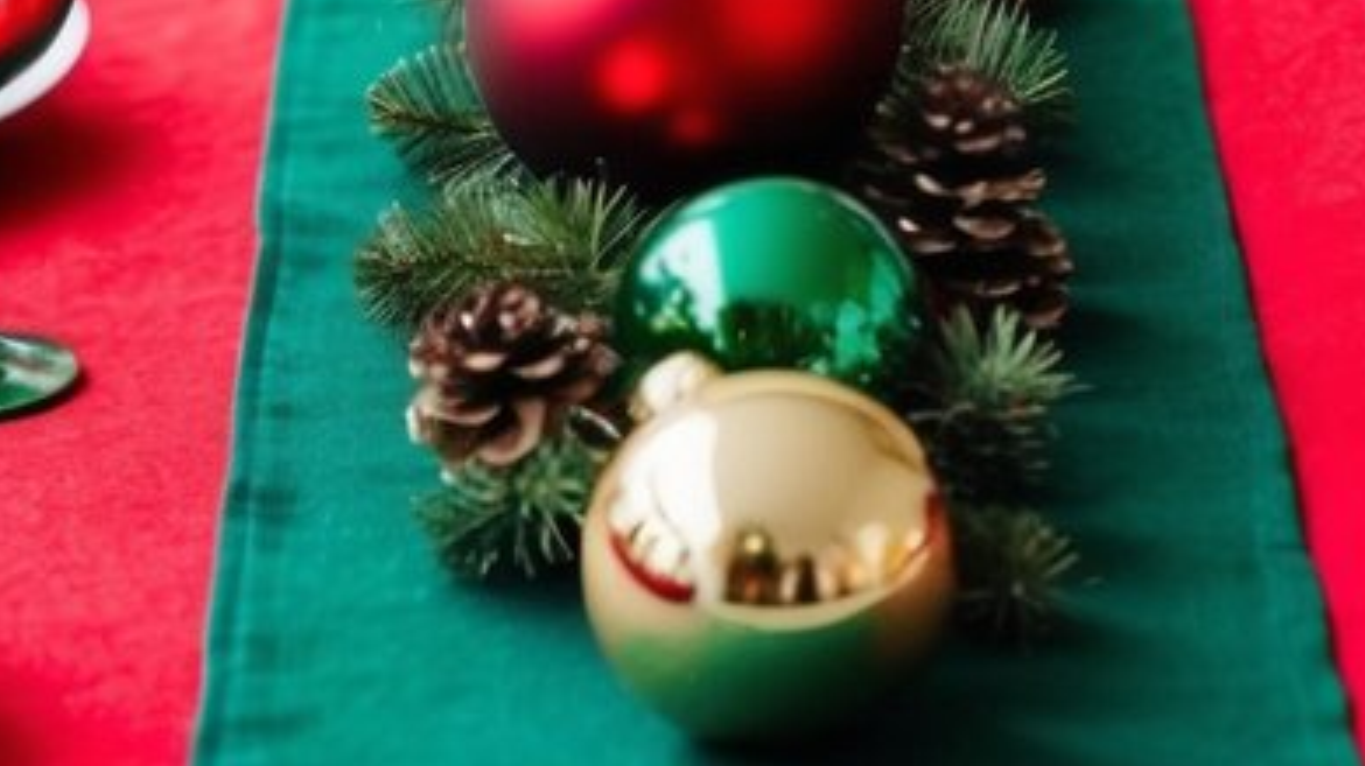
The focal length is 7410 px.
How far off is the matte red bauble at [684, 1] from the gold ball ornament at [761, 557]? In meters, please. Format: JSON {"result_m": 0.23}
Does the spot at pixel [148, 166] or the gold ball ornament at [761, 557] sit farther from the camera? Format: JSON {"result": "spot at pixel [148, 166]"}
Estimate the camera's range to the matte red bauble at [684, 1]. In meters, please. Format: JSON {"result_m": 1.90}
